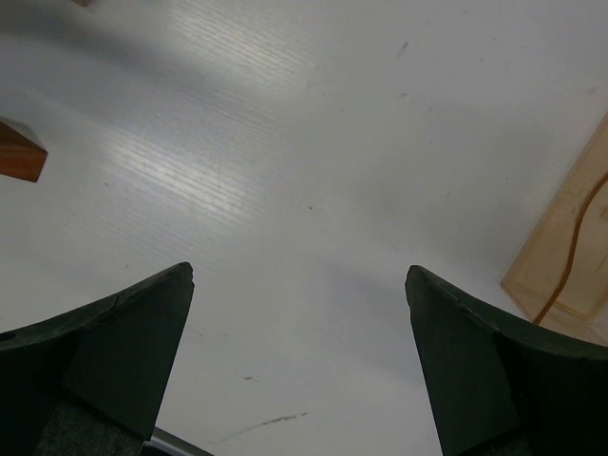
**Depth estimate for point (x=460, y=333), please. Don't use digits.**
Nine centimetres

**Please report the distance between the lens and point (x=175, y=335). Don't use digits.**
Thirteen centimetres

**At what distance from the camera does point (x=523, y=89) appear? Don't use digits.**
Twenty-four centimetres

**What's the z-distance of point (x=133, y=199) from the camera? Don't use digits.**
Twenty-nine centimetres

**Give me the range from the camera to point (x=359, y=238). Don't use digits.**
Twenty-seven centimetres

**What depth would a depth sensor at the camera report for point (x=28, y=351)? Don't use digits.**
Six centimetres

